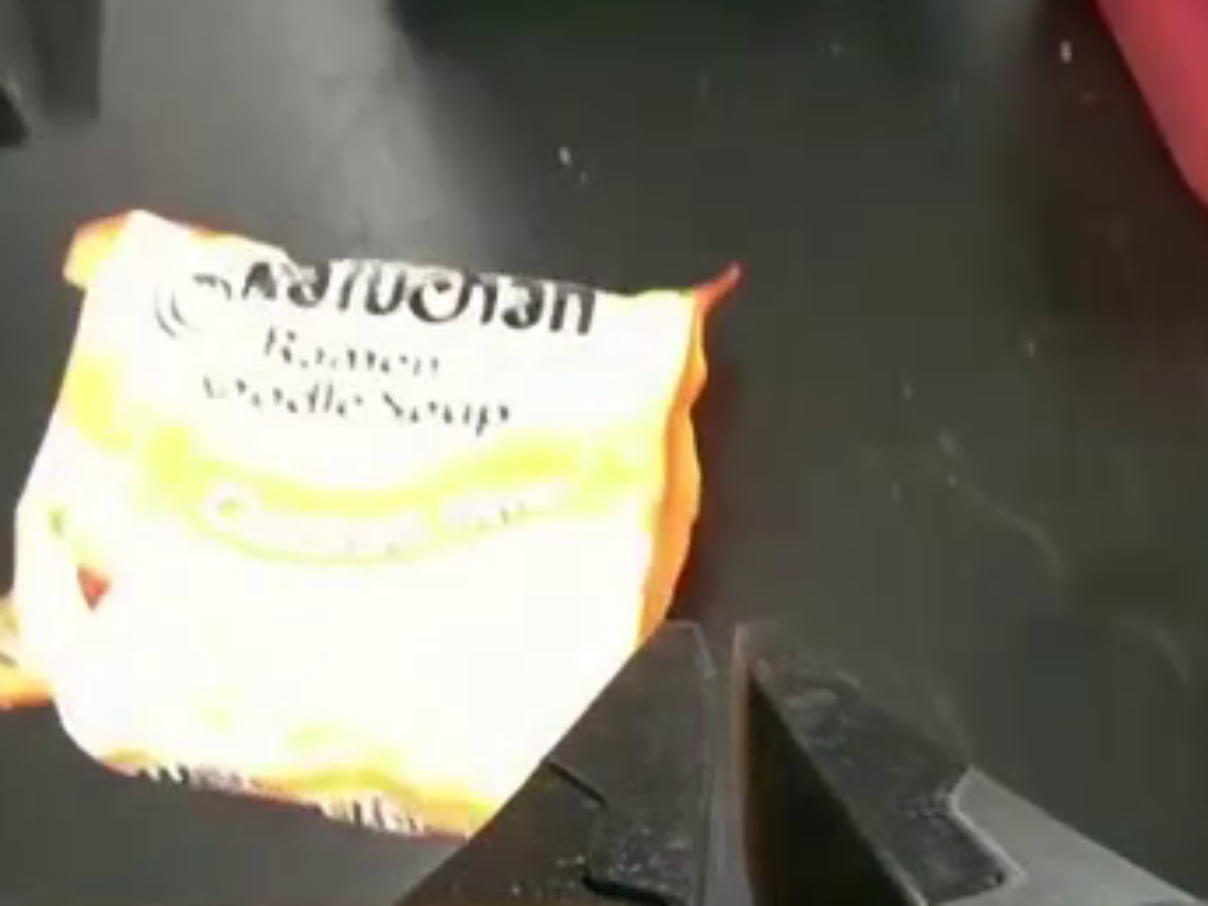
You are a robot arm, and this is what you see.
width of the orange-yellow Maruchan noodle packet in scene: 5.0 inches.
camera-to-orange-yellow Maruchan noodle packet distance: 8.5 inches.
